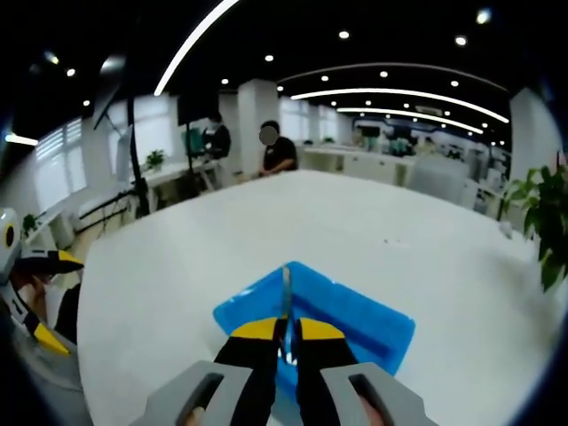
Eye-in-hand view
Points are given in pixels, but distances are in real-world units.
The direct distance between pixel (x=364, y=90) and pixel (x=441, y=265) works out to 15 feet.
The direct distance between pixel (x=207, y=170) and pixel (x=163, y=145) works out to 7 feet.
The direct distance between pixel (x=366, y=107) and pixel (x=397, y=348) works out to 19 feet.
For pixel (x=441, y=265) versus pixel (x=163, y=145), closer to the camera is pixel (x=441, y=265).
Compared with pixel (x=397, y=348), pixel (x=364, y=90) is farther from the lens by 10 feet.
